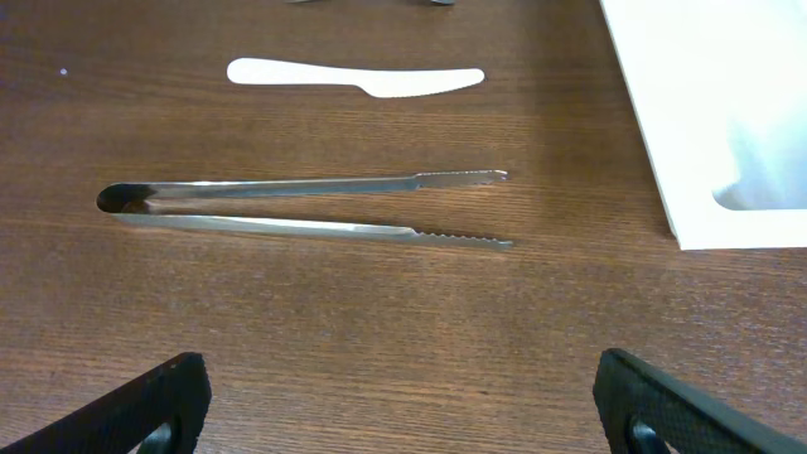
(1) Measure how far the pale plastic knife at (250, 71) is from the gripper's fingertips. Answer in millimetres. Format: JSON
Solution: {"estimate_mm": 263}
